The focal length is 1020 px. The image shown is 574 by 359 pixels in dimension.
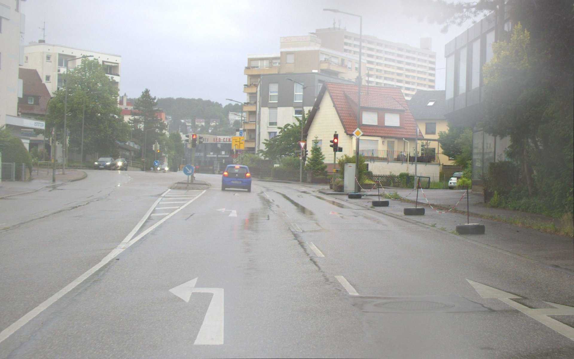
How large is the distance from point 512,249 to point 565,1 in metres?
7.05

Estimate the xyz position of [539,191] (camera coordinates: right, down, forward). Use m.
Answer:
(8.38, 0.49, 33.71)

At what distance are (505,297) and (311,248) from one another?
271 inches

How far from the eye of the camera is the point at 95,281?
12600 millimetres

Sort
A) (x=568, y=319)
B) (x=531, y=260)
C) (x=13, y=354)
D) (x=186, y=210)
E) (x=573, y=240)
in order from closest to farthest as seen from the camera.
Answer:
(x=13, y=354) < (x=568, y=319) < (x=531, y=260) < (x=573, y=240) < (x=186, y=210)

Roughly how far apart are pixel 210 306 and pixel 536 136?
24848 mm

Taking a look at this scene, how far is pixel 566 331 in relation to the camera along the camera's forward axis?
9.21 metres

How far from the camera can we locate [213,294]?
38.3 ft

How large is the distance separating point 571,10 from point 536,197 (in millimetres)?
12001

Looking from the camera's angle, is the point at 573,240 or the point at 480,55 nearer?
the point at 573,240

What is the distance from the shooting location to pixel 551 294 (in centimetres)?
1197

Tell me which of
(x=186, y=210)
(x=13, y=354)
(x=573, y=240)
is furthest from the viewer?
(x=186, y=210)

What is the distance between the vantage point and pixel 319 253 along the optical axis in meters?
17.3

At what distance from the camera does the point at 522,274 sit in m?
14.2

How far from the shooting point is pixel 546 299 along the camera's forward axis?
37.2 ft

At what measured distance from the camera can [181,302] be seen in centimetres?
1096

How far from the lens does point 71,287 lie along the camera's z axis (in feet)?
39.5

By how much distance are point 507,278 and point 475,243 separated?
20.4 ft

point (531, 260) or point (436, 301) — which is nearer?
point (436, 301)

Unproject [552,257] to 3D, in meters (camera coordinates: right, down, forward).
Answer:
(4.30, 1.30, 16.47)

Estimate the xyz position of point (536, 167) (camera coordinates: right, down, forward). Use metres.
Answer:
(8.30, -0.28, 33.79)

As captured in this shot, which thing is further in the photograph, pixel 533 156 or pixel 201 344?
pixel 533 156

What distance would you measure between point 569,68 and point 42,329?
57.3ft
